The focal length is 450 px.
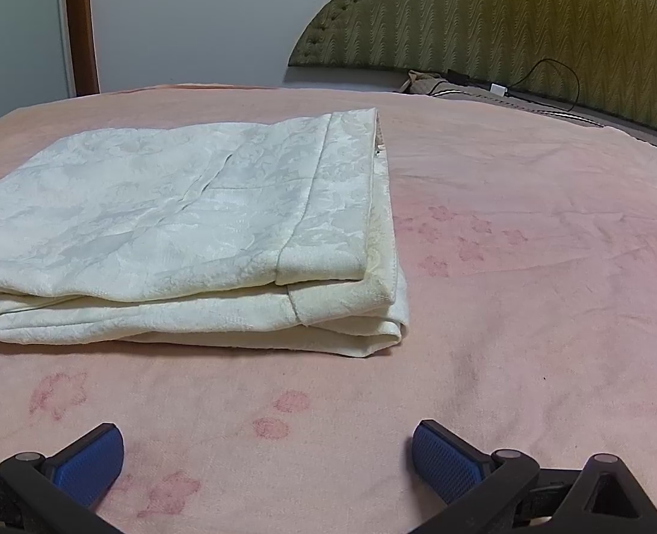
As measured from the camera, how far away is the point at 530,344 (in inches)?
7.88

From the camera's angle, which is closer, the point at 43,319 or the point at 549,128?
the point at 43,319

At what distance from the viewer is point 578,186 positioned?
411 millimetres

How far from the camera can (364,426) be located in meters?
0.156

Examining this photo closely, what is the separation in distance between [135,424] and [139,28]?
162.1cm

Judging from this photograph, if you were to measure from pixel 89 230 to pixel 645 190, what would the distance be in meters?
0.577

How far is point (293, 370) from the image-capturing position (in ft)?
0.582

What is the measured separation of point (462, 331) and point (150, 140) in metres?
0.258

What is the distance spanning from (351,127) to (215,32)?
1348 mm

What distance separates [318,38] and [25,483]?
1.515 metres

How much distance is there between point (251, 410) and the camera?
158 mm

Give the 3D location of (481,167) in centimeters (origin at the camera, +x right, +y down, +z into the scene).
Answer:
(14.9, -9.9, 41.4)

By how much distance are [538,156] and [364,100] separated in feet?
0.925

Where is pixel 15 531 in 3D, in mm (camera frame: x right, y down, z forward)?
(-47, 39, 47)

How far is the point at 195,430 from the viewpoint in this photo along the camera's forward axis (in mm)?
148

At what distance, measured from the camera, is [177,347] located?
18.2cm

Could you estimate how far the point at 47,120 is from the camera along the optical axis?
55.1 cm

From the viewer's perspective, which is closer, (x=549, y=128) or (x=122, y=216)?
(x=122, y=216)

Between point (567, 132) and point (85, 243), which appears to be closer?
point (85, 243)

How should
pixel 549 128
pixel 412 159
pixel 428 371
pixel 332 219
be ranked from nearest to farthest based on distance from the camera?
pixel 428 371 → pixel 332 219 → pixel 412 159 → pixel 549 128

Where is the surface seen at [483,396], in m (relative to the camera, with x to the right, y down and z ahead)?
(0.065, 0.051, 0.171)

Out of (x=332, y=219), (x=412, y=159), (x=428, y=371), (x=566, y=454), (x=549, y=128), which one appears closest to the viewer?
(x=566, y=454)

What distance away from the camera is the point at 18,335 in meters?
0.163
